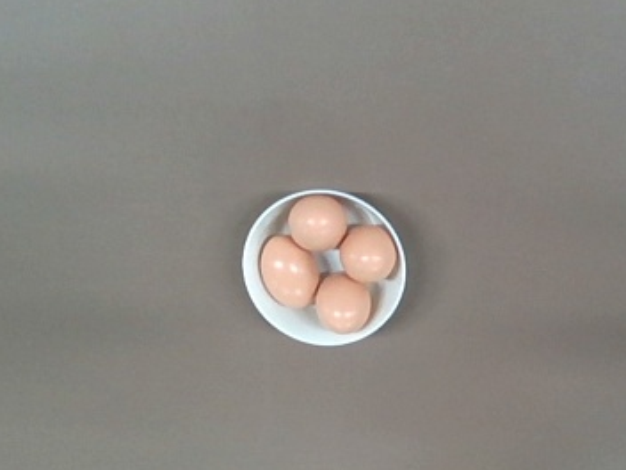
Tell me if the point at (25, 463) is beyond 1000 mm from the camera. (Y/N)
Answer:
N.
Tell me if the point at (518, 36) is beyond 1000 mm from the camera. (Y/N)
Answer:
N.
Tell me if the point at (340, 296) is beyond 340 mm from the camera. (Y/N)
Answer:
Y.
Tell me if the point at (461, 9) is beyond 230 mm from the camera. (Y/N)
Answer:
Y.
Tell me if the point at (203, 460) is beyond 300 mm from the camera. (Y/N)
Answer:
Y.
